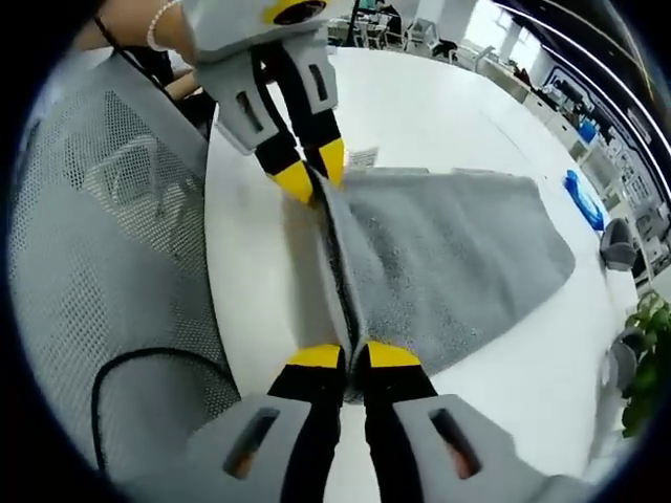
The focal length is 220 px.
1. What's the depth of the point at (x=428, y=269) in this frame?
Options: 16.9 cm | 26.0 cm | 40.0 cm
16.9 cm
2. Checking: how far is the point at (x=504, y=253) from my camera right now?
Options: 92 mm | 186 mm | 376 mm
186 mm
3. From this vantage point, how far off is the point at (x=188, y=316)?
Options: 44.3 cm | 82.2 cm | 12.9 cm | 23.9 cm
12.9 cm
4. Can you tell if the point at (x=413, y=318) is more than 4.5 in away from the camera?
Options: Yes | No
Yes
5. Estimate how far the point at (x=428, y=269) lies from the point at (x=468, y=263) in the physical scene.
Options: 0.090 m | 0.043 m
0.043 m
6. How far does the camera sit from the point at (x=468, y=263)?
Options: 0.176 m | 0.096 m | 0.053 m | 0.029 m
0.176 m
